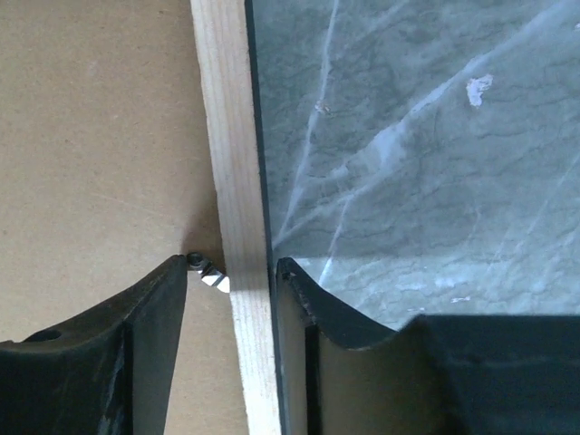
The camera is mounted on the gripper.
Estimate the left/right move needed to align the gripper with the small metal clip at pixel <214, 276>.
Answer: Probably 0.7 cm to the left.
